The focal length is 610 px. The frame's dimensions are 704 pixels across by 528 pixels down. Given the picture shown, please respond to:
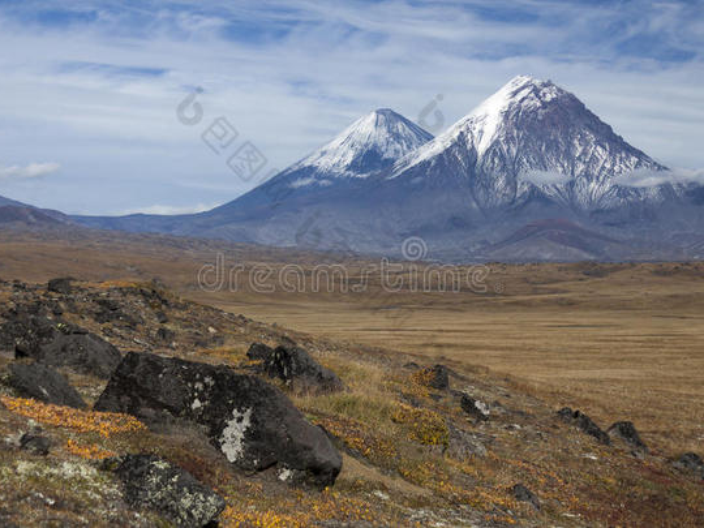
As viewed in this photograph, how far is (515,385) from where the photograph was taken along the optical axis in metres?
36.8

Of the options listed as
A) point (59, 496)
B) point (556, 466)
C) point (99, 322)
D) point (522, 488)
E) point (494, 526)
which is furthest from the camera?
point (99, 322)

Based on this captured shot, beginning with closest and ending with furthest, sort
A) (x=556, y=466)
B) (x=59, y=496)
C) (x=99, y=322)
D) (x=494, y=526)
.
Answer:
(x=59, y=496) → (x=494, y=526) → (x=556, y=466) → (x=99, y=322)

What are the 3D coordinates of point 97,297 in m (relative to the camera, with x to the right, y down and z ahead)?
(-15.61, 2.09, 37.43)

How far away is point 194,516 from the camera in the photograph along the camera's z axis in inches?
349

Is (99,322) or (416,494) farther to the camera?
(99,322)

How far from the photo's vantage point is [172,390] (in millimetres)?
13014

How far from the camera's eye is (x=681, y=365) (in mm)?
51902

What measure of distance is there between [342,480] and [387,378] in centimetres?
1452

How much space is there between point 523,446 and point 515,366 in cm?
3366

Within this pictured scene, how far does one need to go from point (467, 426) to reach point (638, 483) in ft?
19.7

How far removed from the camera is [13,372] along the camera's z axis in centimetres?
1372

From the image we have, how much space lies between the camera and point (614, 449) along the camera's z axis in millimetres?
23442

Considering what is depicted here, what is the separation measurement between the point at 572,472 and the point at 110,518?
15.4 meters

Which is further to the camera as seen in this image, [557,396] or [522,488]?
[557,396]

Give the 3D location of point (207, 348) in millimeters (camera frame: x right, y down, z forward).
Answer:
(-7537, 4442, 31982)

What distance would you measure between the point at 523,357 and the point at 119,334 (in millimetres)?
41804

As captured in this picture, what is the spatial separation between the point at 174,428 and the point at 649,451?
20.6m

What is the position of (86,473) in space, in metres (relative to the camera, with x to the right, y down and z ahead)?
(-4.01, 3.18, 9.24)

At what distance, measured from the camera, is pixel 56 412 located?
472 inches

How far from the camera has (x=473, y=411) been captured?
993 inches

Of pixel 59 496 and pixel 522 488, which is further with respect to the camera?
pixel 522 488

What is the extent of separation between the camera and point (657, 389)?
4092 cm
